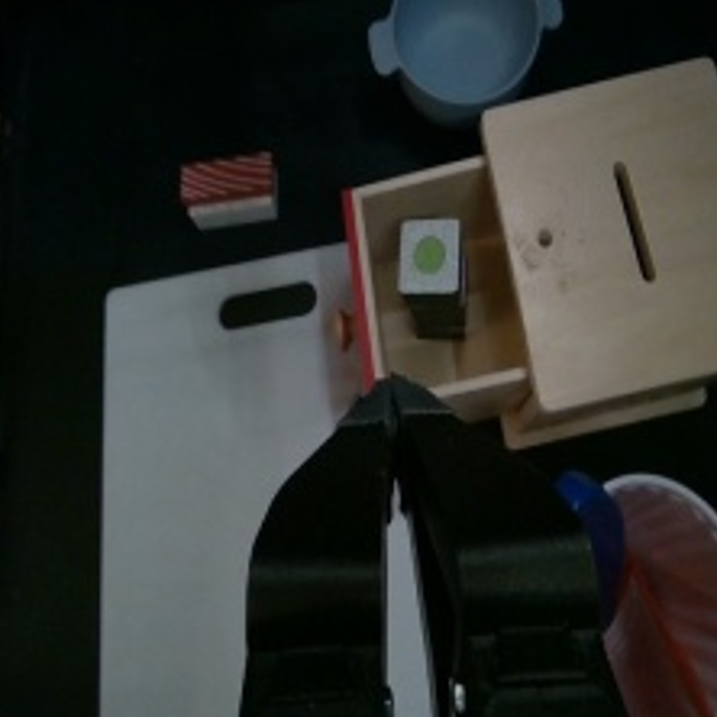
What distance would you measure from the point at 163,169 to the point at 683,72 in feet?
1.40

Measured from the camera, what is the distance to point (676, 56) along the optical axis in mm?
454

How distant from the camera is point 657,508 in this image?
280 millimetres

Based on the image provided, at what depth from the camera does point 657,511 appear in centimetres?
28.1

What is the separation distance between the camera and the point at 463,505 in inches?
3.20

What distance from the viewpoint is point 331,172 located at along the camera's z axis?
1.499 feet

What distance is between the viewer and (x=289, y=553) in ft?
0.24

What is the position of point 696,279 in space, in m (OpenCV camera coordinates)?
(0.203, -0.036, 0.297)

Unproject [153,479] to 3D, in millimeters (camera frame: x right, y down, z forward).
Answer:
(-164, 72, 407)

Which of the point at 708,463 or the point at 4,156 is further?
the point at 4,156

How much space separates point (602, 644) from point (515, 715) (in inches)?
0.64

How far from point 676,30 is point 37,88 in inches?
24.77

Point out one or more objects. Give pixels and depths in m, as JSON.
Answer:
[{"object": "toy sushi roll", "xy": [431, 263], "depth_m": 0.327}, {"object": "wooden box", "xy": [615, 205], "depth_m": 0.311}, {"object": "blue-grey bowl", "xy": [469, 20], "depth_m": 0.475}, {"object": "red striped toy", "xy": [230, 179], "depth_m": 0.435}]

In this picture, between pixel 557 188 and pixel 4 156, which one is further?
pixel 4 156

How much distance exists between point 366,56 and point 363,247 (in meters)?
0.22

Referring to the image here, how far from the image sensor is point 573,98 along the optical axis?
13.02 inches

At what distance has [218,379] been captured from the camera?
0.42 metres
